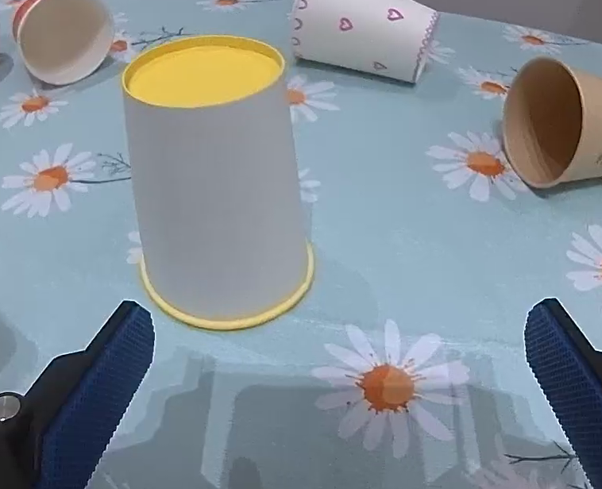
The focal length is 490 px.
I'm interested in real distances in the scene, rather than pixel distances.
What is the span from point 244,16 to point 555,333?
1.330 feet

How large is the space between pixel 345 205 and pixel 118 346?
15.6cm

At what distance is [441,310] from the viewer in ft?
0.633

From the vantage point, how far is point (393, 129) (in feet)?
0.926

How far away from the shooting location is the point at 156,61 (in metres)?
0.152

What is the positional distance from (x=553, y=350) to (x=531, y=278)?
0.377 ft

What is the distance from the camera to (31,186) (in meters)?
0.244

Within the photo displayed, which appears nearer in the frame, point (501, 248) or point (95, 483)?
point (95, 483)

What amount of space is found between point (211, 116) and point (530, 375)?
14.7 centimetres

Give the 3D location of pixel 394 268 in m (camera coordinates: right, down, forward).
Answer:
(0.040, 0.011, 0.208)

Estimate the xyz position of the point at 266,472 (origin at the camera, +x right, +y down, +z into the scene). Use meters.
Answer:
(-0.012, 0.075, 0.148)

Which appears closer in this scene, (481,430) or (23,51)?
(481,430)

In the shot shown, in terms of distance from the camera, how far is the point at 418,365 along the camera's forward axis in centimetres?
17.6

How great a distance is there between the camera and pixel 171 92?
13.7 cm

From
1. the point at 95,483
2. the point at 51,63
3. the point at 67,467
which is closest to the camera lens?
the point at 67,467

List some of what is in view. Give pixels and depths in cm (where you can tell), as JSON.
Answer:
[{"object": "brown cup", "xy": [581, 124]}, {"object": "heart-print cup", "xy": [362, 33], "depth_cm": 29.2}]

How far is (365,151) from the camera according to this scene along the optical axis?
26.8 cm

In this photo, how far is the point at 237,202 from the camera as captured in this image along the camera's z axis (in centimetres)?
15.4
